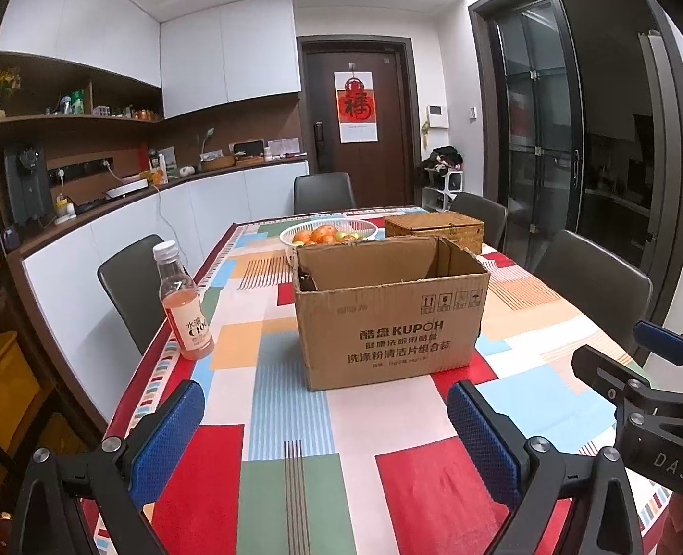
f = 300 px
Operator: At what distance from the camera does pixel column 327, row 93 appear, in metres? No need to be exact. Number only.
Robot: 2.24
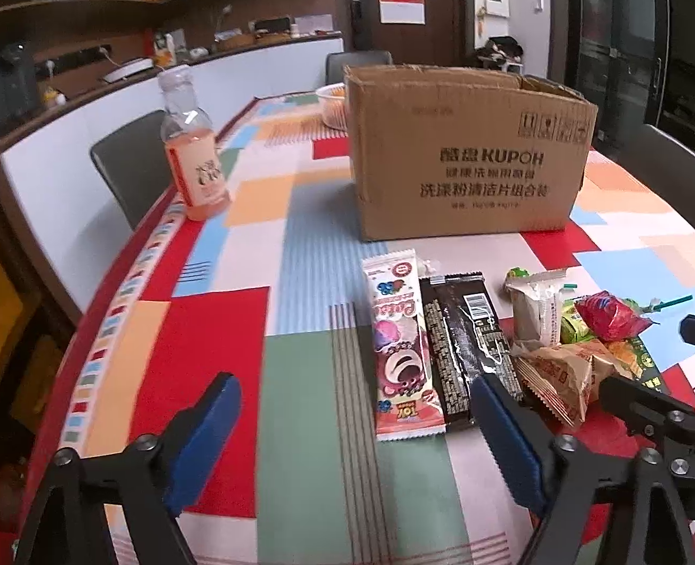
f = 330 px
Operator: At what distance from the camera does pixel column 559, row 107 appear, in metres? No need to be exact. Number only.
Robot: 0.21
